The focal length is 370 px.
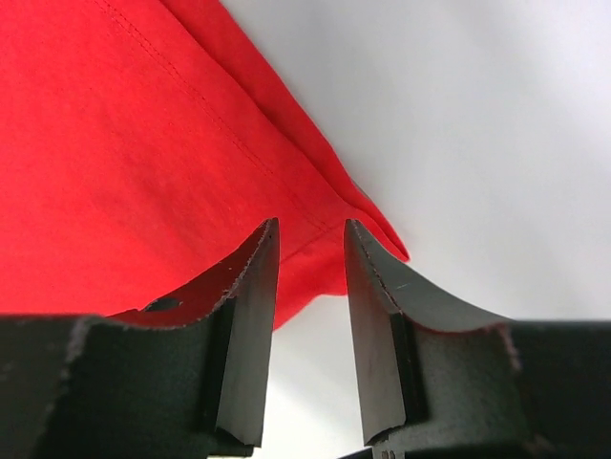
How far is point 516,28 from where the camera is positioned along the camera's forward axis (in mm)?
132

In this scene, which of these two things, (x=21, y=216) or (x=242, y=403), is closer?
(x=242, y=403)

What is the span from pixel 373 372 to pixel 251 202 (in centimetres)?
10.7

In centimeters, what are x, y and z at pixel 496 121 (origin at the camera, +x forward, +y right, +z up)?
(14.6, 7.4, 4.3)

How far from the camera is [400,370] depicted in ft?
0.202

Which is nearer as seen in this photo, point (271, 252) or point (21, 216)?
point (271, 252)

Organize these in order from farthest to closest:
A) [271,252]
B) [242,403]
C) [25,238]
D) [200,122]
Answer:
[25,238], [200,122], [271,252], [242,403]

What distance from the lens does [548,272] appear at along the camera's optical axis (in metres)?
0.169

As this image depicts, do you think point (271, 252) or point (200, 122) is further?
point (200, 122)

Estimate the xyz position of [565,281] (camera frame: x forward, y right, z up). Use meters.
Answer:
(0.169, 0.117, -0.023)

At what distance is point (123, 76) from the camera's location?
0.526ft

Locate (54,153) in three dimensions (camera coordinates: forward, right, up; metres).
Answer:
(0.181, -0.125, 0.039)

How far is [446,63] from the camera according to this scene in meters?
0.141

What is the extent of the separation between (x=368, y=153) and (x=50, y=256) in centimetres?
18.7

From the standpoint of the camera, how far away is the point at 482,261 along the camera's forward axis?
0.564 ft

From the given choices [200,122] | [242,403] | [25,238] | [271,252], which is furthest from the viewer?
[25,238]

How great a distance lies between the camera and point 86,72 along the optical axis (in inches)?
6.40

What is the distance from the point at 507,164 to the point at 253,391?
0.426 ft

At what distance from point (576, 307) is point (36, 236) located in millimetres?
282

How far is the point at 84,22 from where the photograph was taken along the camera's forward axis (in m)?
0.154

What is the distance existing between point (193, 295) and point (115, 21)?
0.443 ft

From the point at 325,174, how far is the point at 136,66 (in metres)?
0.093

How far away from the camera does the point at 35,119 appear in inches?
6.91
